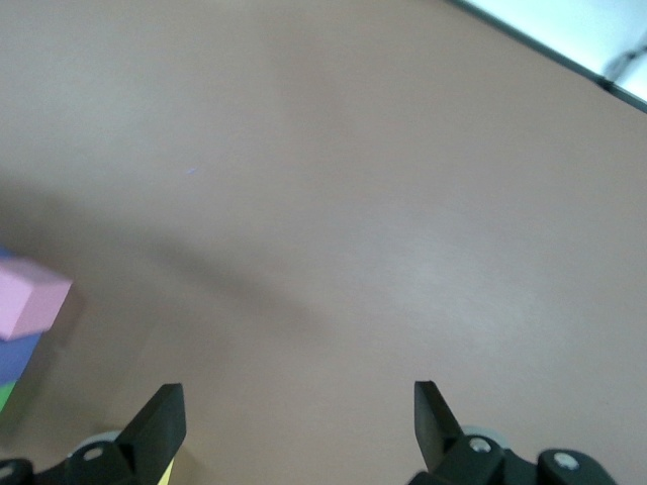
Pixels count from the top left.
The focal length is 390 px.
Prompt: Is the pinkish-red block seen at (32,290) less than 20 in from where the fingers end?
Response: Yes

Prompt: Hey, is the purple block seen at (16,351) within 8 in of your fingertips right now?
Response: No

